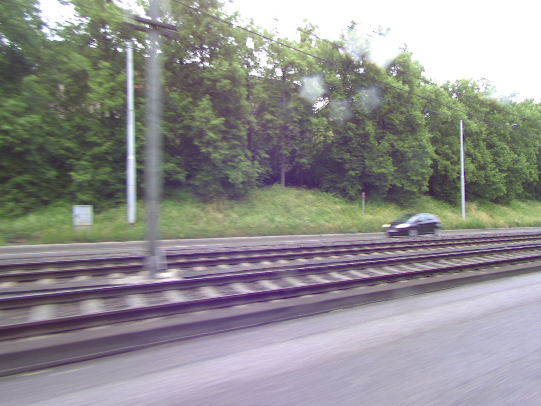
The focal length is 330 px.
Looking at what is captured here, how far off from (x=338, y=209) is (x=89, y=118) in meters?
19.3

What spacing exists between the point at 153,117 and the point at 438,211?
1346 inches

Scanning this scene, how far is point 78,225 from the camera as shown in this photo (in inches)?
638

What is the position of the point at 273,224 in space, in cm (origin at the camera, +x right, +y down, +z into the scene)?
(15, 136, 2187)

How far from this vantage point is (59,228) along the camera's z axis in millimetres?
15725

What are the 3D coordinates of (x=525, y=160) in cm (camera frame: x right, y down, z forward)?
(3708, -594, 4949)

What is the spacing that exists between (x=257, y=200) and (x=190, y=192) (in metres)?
5.10

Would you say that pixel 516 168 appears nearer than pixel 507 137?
Yes

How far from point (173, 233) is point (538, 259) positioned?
15389 mm

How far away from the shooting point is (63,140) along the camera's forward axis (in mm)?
18398

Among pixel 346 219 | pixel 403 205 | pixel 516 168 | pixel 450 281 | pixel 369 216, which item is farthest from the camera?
pixel 516 168

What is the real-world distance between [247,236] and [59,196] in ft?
36.0

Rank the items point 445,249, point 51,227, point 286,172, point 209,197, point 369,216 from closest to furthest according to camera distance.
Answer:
point 445,249
point 51,227
point 209,197
point 369,216
point 286,172

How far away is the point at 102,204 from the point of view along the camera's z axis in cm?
1861

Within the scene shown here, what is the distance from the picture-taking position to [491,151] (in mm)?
44902

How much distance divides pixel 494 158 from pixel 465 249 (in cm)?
3864

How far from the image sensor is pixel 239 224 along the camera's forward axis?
20.7m

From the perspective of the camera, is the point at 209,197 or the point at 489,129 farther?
the point at 489,129

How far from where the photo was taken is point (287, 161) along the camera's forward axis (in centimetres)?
4006

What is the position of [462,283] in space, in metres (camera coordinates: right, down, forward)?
(3.87, 1.57, 6.85)

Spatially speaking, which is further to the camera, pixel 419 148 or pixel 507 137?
pixel 507 137

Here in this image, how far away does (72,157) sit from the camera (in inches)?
756

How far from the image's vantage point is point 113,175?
19.6 m
